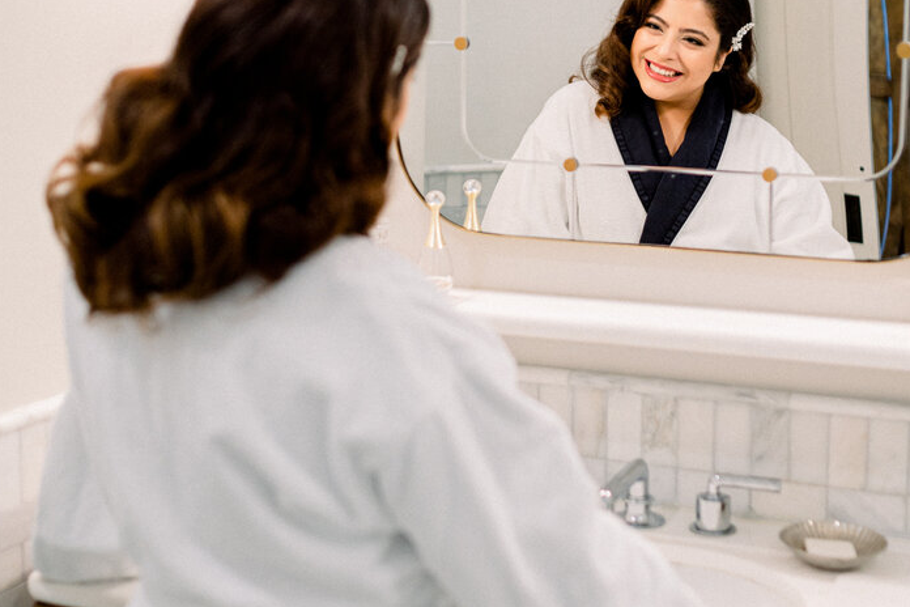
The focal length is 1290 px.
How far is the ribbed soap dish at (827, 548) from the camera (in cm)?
148.2
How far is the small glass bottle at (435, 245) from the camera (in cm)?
175.3
